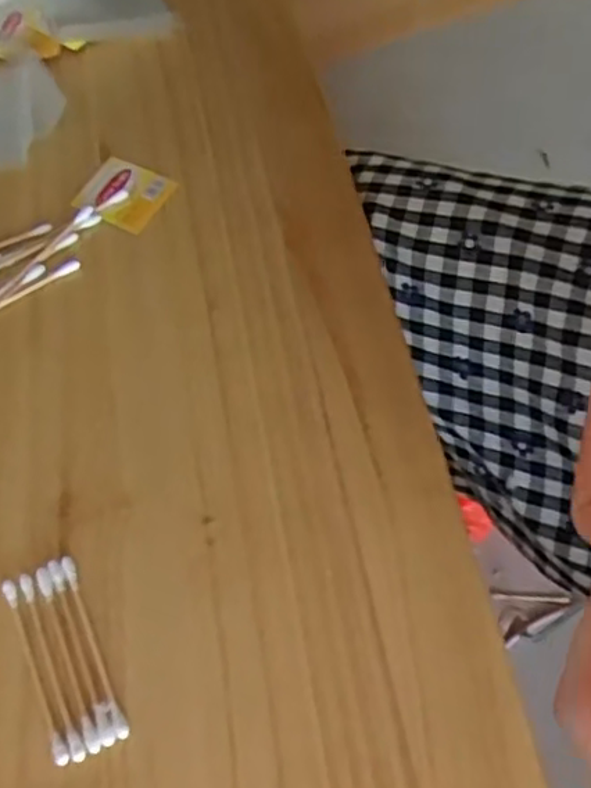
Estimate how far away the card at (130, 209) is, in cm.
41.6
